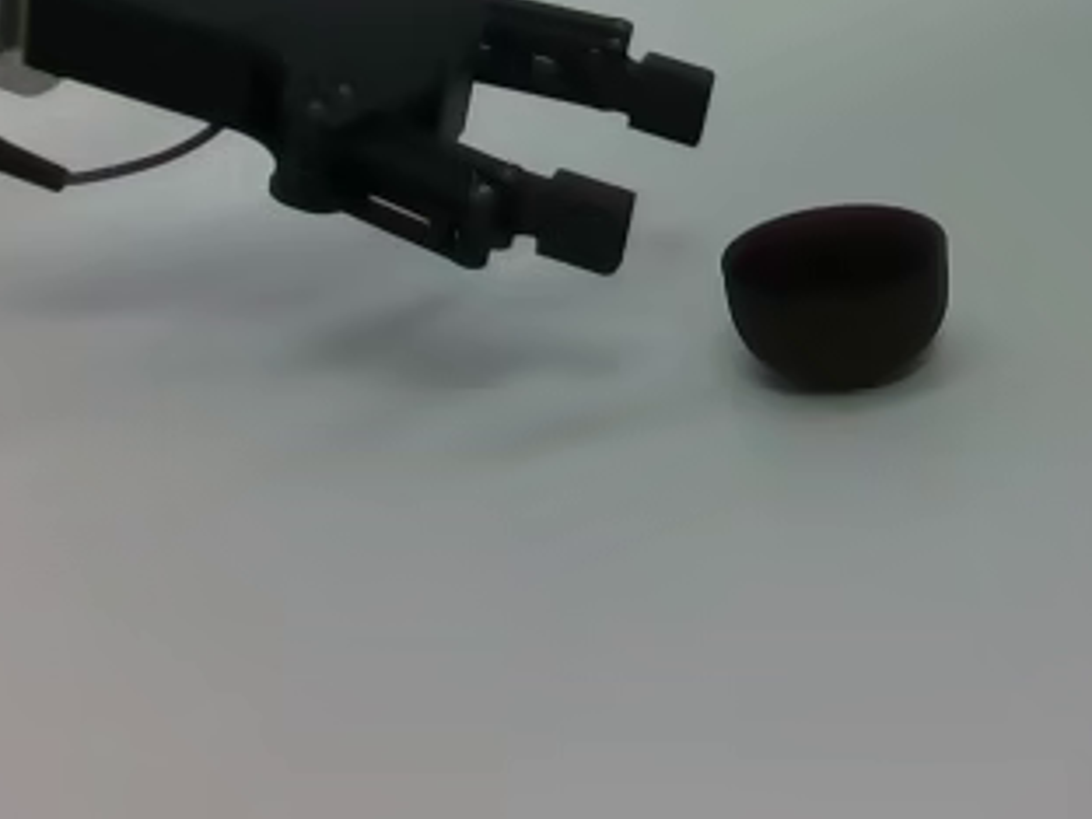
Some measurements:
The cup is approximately 48 mm in width.
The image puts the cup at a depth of 460 mm.
